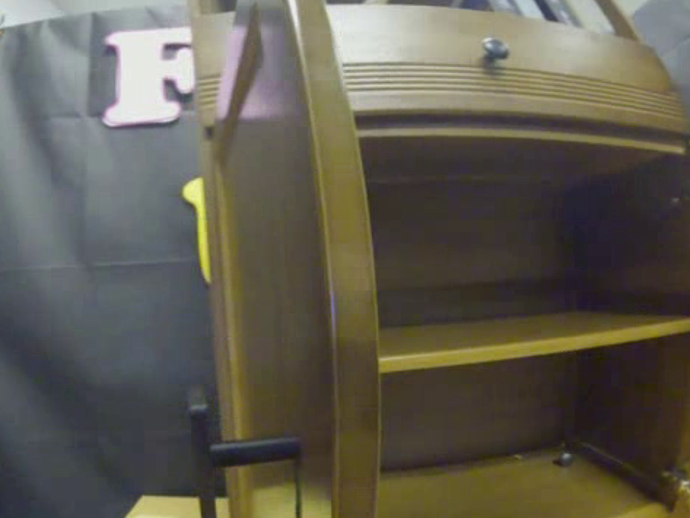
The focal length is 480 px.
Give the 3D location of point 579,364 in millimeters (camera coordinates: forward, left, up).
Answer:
(771, -448, -196)

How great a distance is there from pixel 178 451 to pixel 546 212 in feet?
2.93

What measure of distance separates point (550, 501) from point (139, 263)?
36.40 inches

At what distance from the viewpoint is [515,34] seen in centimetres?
46.5

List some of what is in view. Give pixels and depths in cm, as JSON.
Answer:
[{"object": "shoe cabinet", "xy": [448, 259], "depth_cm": 76.3}]

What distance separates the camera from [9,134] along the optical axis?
924 millimetres

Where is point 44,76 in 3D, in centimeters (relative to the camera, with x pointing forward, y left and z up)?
(101.4, 77.8, 61.7)

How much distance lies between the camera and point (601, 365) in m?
0.70

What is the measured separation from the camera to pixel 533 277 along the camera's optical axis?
78.4 cm

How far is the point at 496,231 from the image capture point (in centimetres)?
77.5

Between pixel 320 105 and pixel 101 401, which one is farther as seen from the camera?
pixel 101 401

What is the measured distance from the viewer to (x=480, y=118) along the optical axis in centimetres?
43.2

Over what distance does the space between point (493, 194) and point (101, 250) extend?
79.8 centimetres

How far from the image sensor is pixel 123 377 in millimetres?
849

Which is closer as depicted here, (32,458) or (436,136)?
(436,136)

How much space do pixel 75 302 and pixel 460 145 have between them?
2.699 ft

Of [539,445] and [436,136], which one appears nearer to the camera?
[436,136]

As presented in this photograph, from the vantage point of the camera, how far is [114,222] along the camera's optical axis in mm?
936
